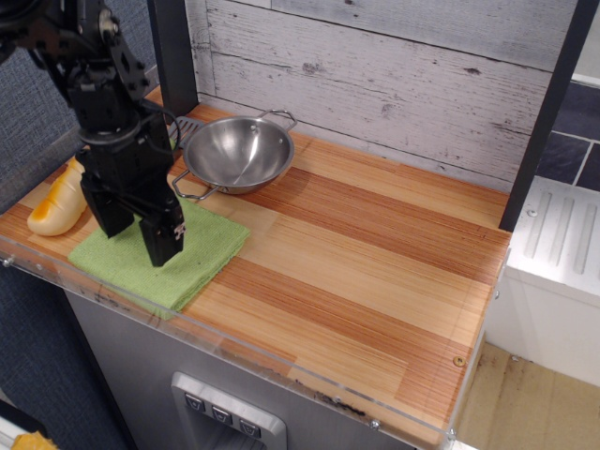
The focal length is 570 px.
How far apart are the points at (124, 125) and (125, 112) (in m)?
0.008
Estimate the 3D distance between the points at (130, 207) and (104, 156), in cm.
5.1
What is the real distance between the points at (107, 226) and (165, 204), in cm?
9.0
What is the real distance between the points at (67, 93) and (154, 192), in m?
0.083
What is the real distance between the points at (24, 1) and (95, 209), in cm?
21.3
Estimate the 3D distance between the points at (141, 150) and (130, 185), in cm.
2.5
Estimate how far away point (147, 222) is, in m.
0.391
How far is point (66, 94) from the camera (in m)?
0.351
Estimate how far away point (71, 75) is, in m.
0.360
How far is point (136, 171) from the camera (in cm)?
38.9
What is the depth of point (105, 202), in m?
0.433
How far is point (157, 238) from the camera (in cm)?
39.7
